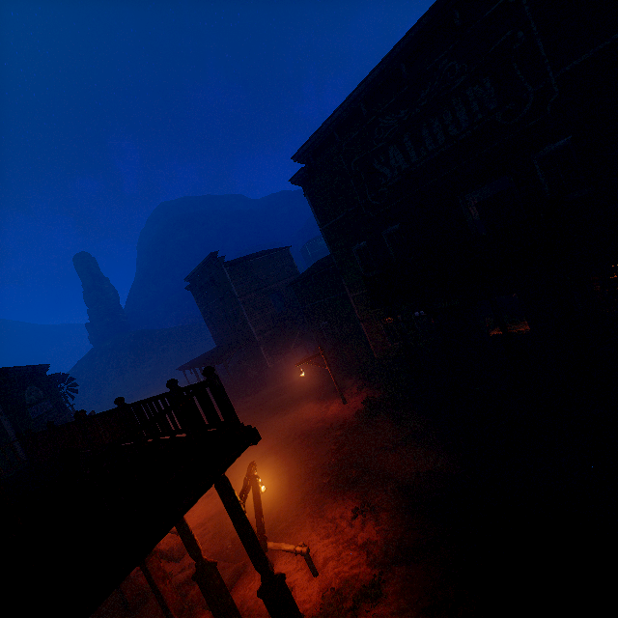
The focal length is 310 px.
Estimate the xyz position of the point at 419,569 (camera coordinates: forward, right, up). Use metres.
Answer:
(6.64, 2.37, -5.59)

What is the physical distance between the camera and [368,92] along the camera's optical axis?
40.1 ft

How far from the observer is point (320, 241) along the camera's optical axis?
64438 millimetres

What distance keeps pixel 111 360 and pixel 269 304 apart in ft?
207

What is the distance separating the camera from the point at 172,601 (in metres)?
6.57

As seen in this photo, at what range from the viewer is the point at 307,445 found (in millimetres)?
13812

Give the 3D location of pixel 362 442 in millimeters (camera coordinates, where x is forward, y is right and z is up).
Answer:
(12172, 2111, -5268)

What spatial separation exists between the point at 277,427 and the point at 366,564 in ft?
34.1

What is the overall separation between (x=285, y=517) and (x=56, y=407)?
782 inches

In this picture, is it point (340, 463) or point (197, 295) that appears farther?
point (197, 295)

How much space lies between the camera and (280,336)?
2723 centimetres

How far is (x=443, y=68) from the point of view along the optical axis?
10367mm

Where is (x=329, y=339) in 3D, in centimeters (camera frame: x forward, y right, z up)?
(2495, 168, -246)

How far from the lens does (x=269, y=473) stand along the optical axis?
12898mm

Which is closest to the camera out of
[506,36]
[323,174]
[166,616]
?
[166,616]

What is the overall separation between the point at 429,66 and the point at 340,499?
1470 cm

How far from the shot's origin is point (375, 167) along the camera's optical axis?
43.9 feet

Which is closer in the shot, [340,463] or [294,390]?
[340,463]

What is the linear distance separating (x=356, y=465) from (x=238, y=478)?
586cm

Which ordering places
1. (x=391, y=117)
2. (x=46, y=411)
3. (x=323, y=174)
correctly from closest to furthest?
(x=391, y=117)
(x=323, y=174)
(x=46, y=411)

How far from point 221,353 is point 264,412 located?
34.4 feet

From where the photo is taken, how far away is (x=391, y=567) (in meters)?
6.93

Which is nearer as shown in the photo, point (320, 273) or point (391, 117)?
point (391, 117)
